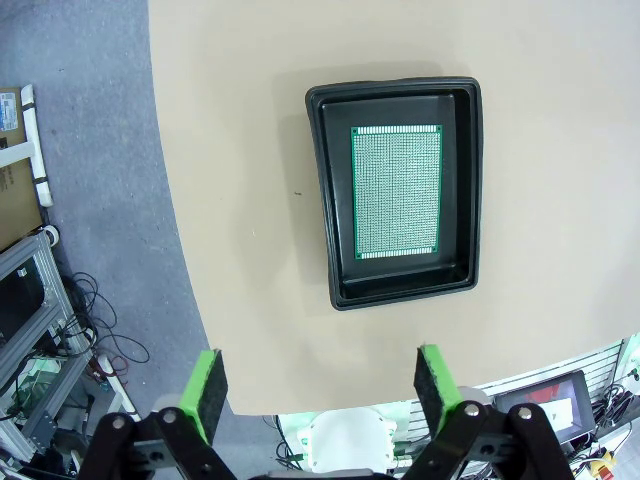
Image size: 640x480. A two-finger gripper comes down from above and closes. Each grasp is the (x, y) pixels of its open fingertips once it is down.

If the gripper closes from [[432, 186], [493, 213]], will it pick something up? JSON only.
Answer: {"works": true}

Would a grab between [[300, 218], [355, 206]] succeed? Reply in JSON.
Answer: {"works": true}

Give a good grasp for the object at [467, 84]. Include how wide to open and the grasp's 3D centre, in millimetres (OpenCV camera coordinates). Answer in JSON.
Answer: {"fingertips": [[294, 205], [358, 191]], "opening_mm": 55, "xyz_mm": [5, -39, 301]}

